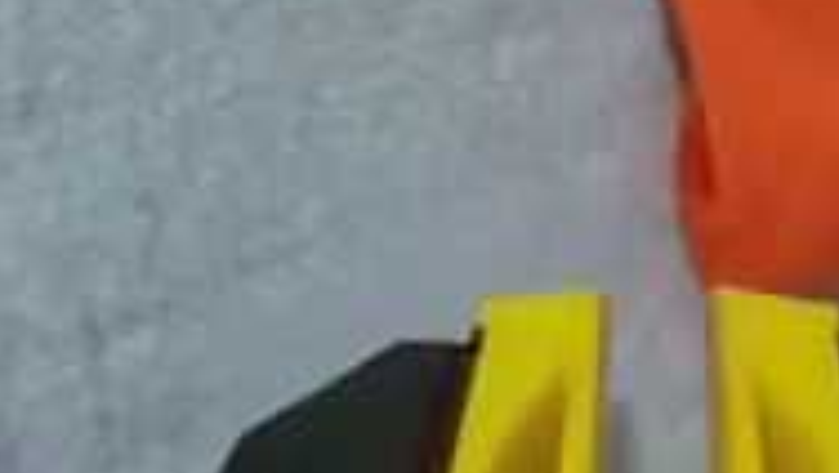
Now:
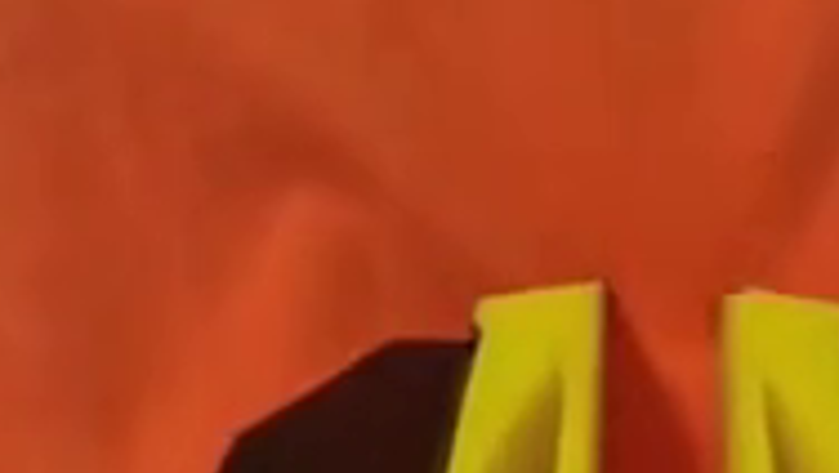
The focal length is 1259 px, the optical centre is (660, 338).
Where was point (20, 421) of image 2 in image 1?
out of view
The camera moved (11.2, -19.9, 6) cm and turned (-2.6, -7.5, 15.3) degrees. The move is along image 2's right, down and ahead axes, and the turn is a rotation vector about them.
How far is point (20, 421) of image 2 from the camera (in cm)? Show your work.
In image 1: out of view, so can't triangulate
Depth ≈ 20.9 cm
